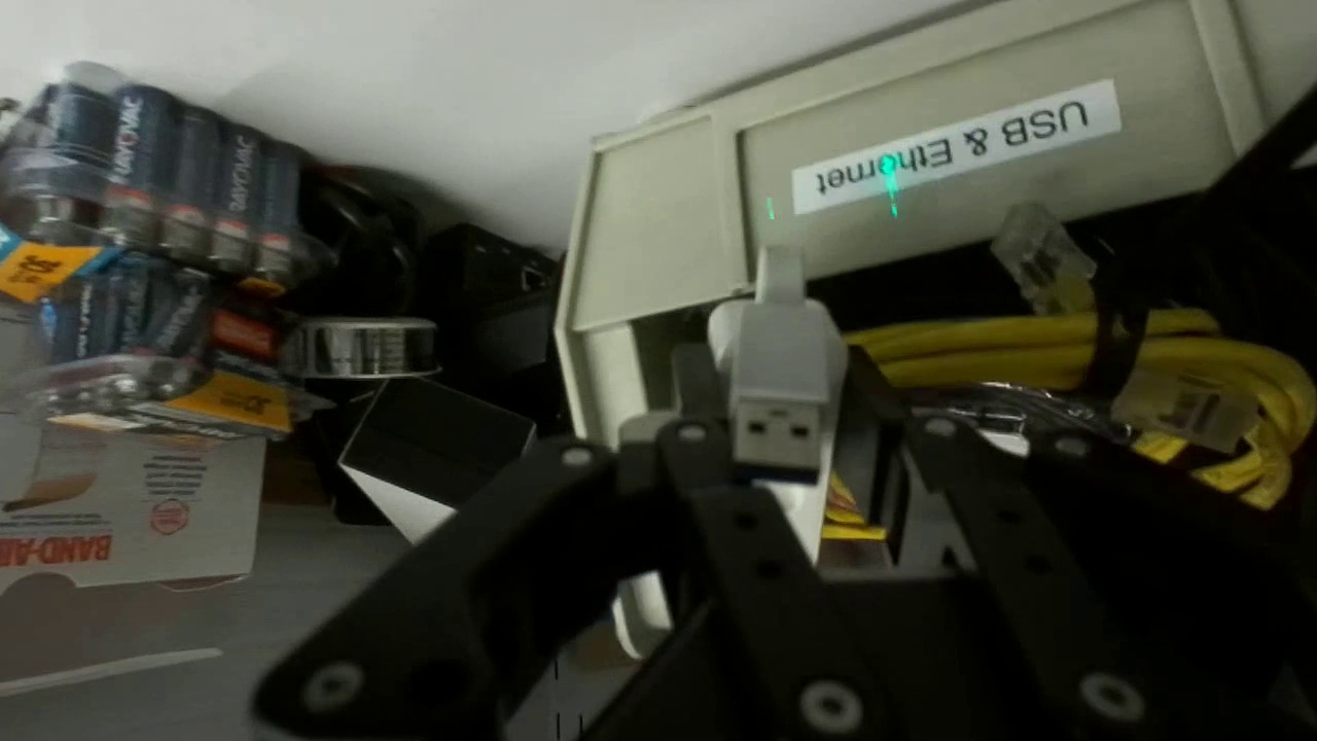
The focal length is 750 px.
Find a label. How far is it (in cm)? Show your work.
Position in the image: (893, 161)
Edge pixels: (947, 124), (961, 173)
Apparent span = sqrt((961 - 947)^2 + (173 - 124)^2) = 51 px
Actual span ≈ 1.3 cm
Distance from the camera = focal length * actual span / apparent span = 750 * 1.3 / 51 = 19.1 cm
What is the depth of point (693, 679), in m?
0.079
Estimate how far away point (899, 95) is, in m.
0.188
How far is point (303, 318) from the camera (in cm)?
28.1
